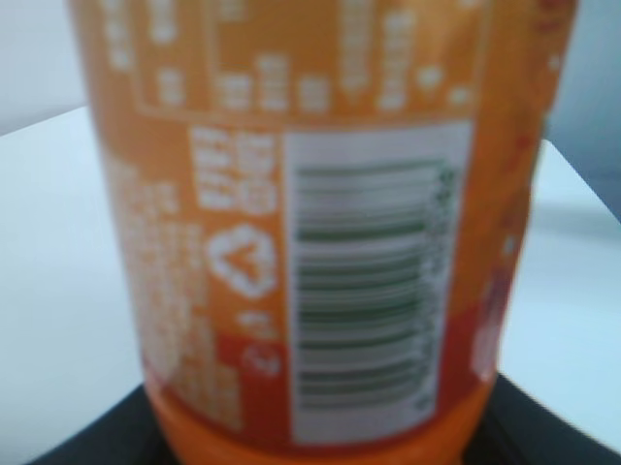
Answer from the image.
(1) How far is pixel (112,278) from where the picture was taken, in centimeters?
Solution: About 28.2 cm.
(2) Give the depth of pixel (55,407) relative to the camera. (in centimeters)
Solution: It's about 20.4 cm away.
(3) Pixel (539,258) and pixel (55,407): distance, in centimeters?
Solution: Close to 27.2 cm.
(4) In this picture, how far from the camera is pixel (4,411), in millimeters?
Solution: That's 196 mm.
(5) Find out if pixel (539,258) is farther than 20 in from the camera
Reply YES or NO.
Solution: NO
